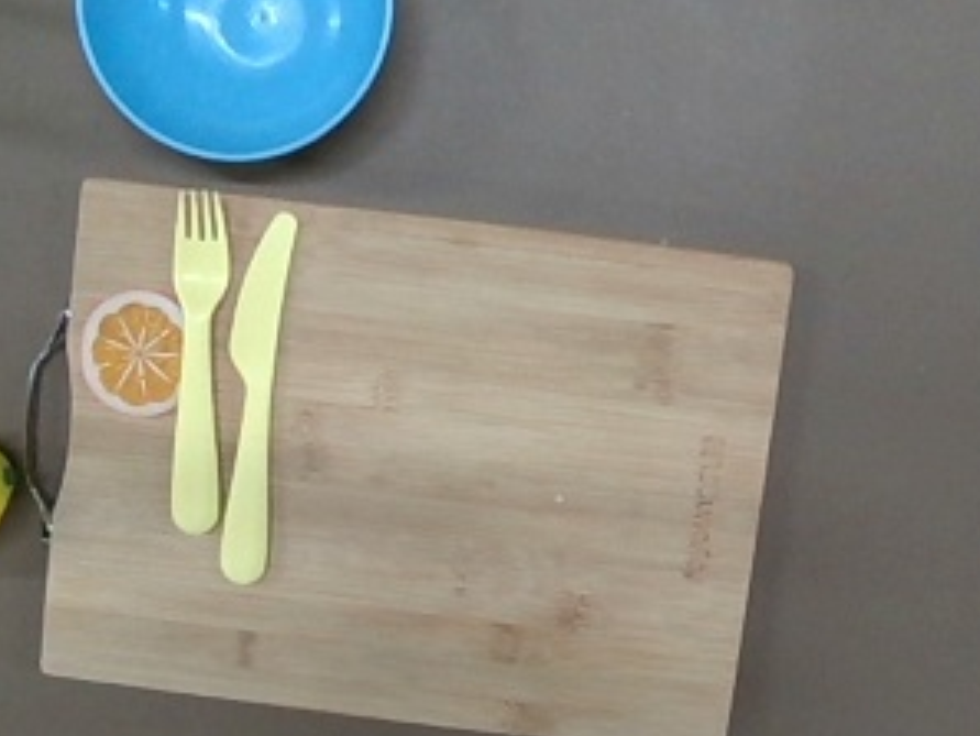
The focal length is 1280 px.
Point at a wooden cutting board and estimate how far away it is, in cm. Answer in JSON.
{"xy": [519, 414], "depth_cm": 58.8}
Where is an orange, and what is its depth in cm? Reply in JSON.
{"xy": [130, 331], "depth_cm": 58.9}
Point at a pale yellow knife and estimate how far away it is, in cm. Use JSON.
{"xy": [255, 328], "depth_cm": 58.5}
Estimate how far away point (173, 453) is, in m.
0.594
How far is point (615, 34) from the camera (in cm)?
58.8
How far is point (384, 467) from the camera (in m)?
0.592
